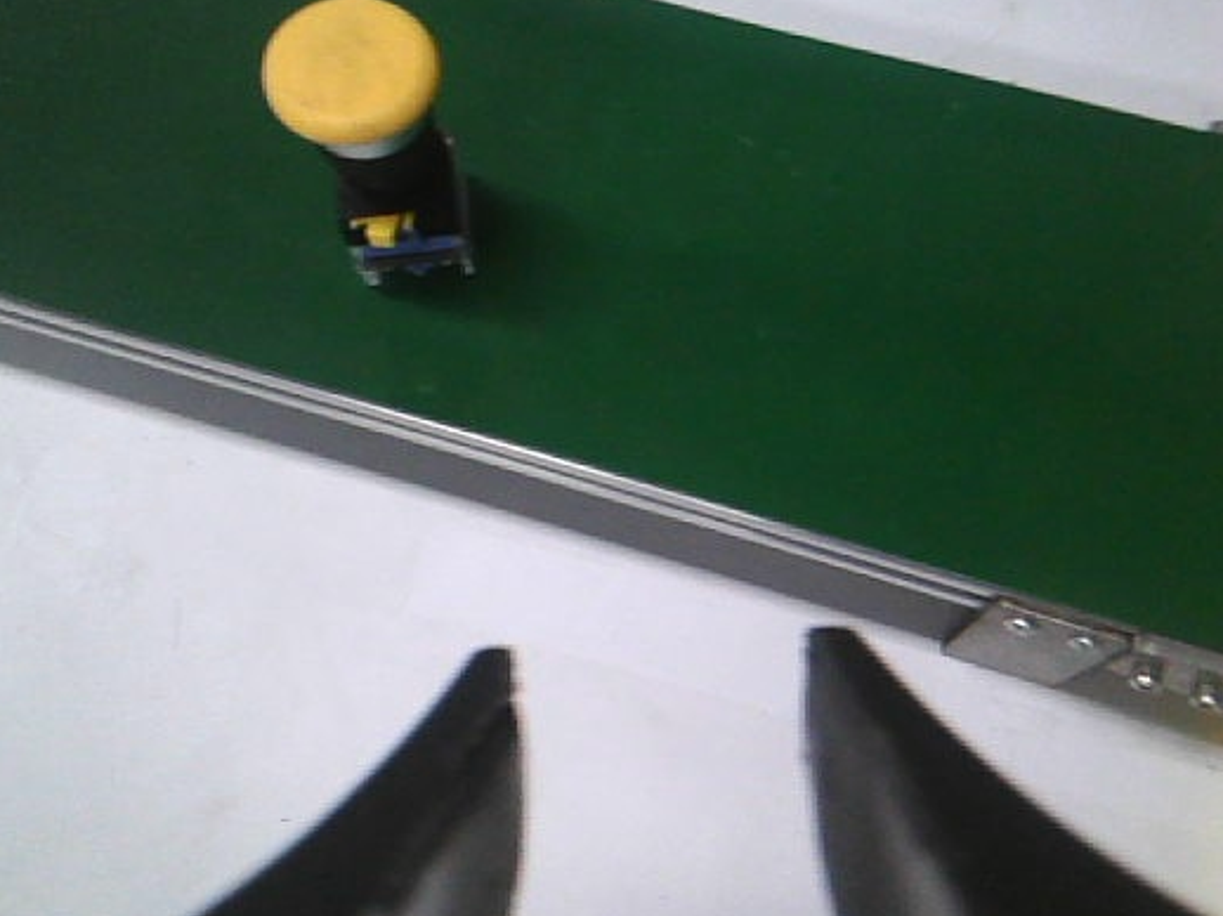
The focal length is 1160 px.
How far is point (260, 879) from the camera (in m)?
0.07
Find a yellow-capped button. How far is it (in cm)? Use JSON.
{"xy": [352, 64], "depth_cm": 24.0}
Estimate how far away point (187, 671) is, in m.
0.35
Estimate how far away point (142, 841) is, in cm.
33.1
